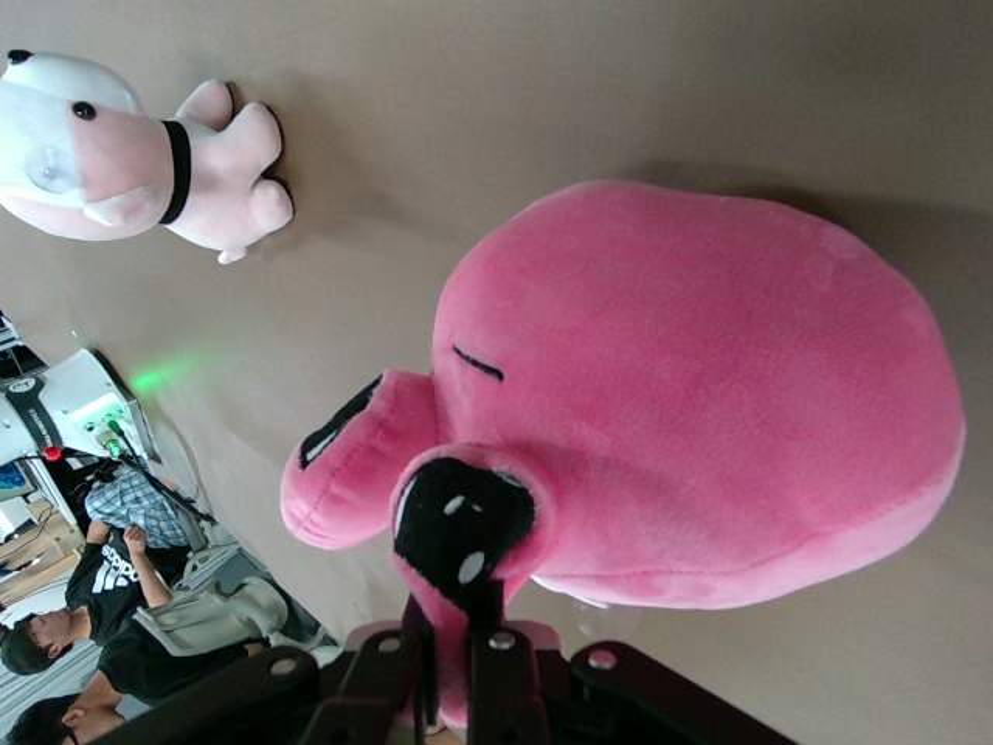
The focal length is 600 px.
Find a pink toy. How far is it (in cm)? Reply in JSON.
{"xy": [698, 404], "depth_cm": 16.6}
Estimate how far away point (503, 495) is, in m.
0.131
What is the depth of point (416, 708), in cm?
11.4
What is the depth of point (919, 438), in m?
0.165
